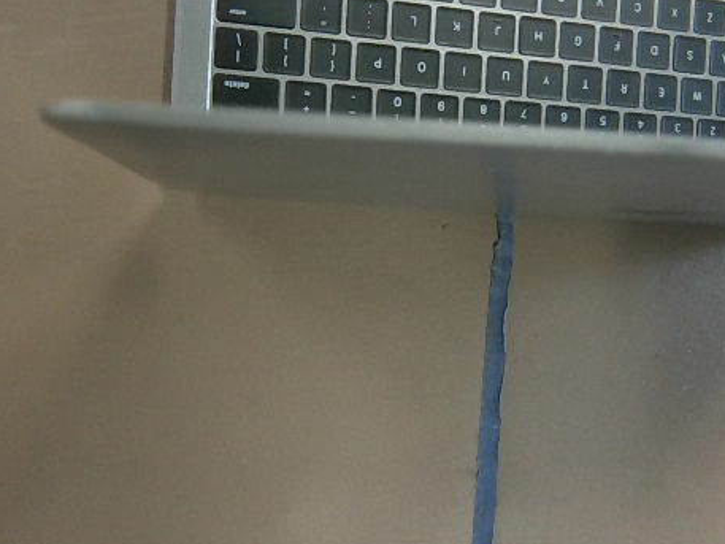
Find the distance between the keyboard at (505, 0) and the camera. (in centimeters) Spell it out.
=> Thirty-one centimetres
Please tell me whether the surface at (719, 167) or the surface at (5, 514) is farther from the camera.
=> The surface at (5, 514)
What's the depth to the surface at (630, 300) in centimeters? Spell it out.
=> Thirty-four centimetres
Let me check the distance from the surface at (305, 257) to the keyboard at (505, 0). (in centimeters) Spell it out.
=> Fourteen centimetres
